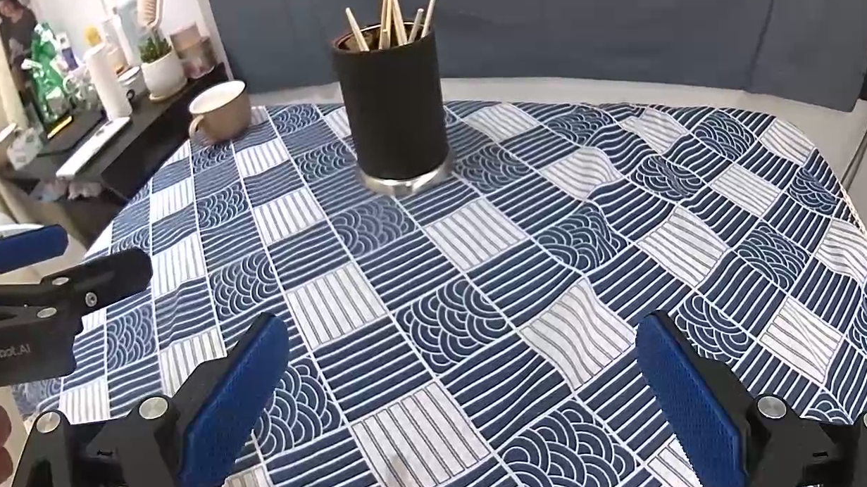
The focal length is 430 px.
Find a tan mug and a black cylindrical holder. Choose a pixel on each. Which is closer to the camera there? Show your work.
Tan mug: pixel (220, 112), depth ≈ 58.0 cm
Black cylindrical holder: pixel (393, 87), depth ≈ 41.0 cm
Comparison: 41.0 < 58.0
Closer: black cylindrical holder
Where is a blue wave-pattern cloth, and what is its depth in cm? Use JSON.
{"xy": [463, 446], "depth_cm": 25.9}
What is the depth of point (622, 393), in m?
0.28
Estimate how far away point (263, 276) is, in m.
0.40
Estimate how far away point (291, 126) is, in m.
0.63
